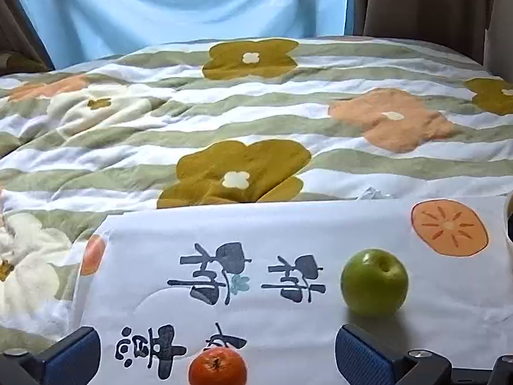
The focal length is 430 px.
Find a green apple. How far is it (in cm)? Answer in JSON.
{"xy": [374, 281], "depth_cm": 29.0}
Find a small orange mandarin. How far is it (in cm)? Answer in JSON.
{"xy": [218, 374], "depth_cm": 26.7}
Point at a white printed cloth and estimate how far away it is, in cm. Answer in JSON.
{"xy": [282, 240], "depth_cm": 38.7}
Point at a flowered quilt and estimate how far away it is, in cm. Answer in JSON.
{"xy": [225, 126], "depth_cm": 90.5}
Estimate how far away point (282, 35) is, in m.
1.503
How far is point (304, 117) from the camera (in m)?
0.886
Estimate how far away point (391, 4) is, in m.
1.250
